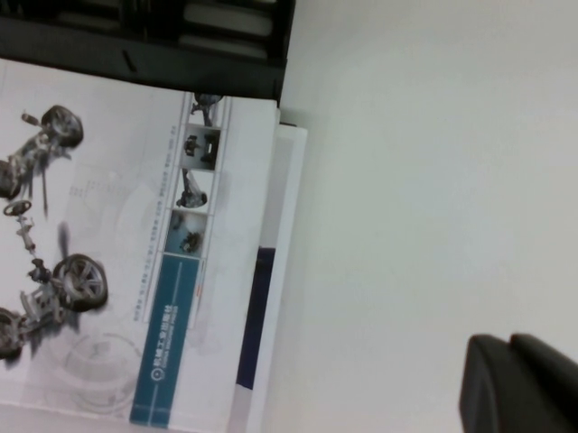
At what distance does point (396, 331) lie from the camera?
0.359 meters

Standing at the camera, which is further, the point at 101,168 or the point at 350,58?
the point at 350,58

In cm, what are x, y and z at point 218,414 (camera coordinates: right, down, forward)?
(-3.8, 10.3, 30.4)

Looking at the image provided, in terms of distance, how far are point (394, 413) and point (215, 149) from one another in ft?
0.656

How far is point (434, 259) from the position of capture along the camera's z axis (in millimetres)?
370

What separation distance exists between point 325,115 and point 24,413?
0.862 feet

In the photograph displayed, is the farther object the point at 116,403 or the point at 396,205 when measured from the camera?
the point at 396,205

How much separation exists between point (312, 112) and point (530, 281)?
188 mm

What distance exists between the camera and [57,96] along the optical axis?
330mm

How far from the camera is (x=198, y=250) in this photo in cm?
31.9

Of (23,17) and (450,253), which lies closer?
(23,17)

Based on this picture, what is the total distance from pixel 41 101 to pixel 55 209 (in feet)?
0.219

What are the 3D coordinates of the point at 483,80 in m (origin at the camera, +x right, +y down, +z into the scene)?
(0.141, -0.107, 0.398)

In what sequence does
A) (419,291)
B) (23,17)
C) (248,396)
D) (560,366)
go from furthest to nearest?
1. (419,291)
2. (248,396)
3. (23,17)
4. (560,366)

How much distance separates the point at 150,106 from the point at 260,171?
78 mm

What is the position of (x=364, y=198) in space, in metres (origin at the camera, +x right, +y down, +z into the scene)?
(0.052, -0.020, 0.373)

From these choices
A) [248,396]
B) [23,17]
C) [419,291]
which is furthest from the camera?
[419,291]

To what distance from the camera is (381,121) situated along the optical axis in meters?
0.385

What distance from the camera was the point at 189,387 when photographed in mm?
305

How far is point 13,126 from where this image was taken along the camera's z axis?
32.5 cm

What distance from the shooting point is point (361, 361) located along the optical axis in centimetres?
35.3

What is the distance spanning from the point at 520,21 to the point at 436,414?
0.290 meters

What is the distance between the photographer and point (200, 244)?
0.319 metres
